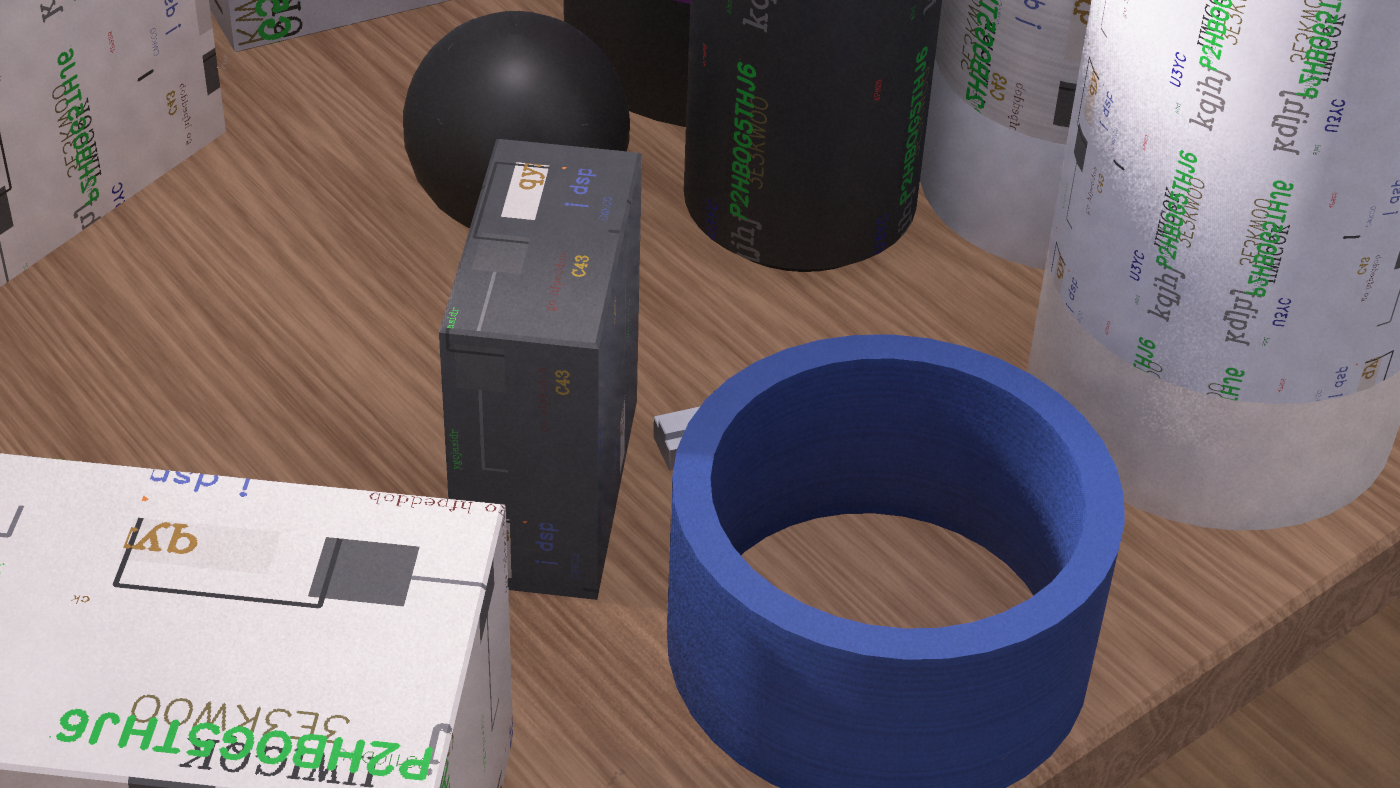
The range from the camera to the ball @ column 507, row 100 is 56.6 centimeters.
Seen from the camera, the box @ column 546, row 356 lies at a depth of 46.9 centimeters.
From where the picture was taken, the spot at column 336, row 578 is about 42.6 centimeters away.
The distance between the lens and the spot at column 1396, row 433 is 55.6 centimeters.
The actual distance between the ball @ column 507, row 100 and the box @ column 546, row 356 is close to 11.6 centimeters.
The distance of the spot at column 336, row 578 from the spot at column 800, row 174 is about 19.1 centimeters.
